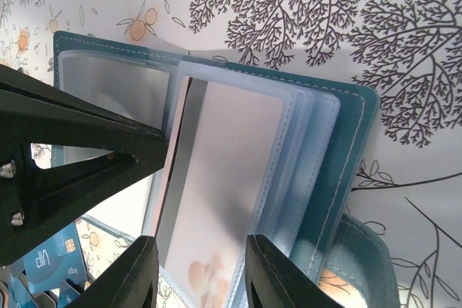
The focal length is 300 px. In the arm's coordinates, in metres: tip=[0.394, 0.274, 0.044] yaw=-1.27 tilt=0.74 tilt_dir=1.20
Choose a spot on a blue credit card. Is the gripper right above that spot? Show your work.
Blue credit card: pixel (21, 294)
Where the gripper would land: (230, 238)
Offset right in the image: about -0.222 m
Offset up in the image: about -0.095 m
Image right, in the arm's axes = (cos(yaw), sin(yaw)) = (cos(-1.27), sin(-1.27)) = (0.296, -0.955)
Image up, in the arm's axes = (-sin(yaw), cos(yaw)) = (0.955, 0.296)
Move = offset right * image right + offset up * image up = -0.222 * (0.296, -0.955) + (-0.095) * (0.955, 0.296) = (-0.156, 0.184) m
Target = tip + move = (0.394, 0.274) + (-0.156, 0.184) = (0.238, 0.458) m
Distance to move = sqrt((-0.156)^2 + 0.184^2) = 0.241 m
Lined up (within 0.02 m)? 0.241 >= 0.02, so no
